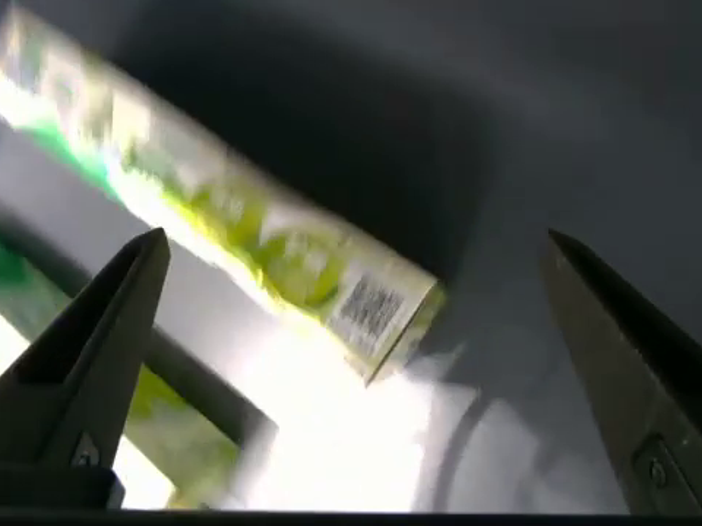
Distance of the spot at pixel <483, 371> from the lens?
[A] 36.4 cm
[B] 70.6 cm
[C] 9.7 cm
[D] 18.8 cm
[D] 18.8 cm
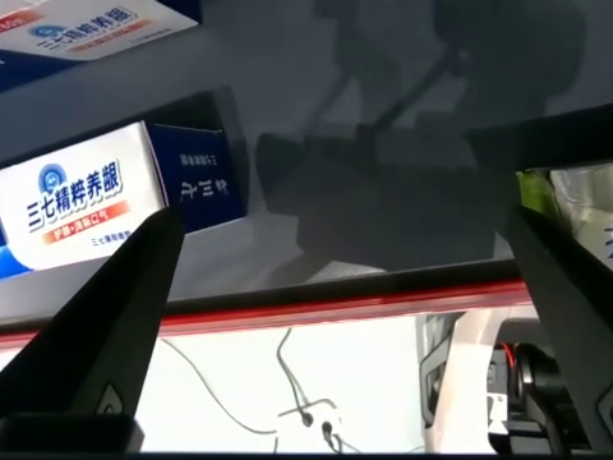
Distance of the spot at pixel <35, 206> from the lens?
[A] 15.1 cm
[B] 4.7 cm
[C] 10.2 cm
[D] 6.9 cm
[A] 15.1 cm
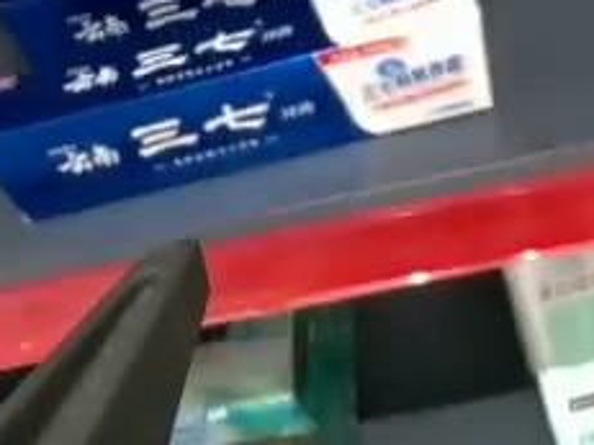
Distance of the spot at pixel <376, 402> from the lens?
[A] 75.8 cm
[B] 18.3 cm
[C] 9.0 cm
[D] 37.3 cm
[A] 75.8 cm
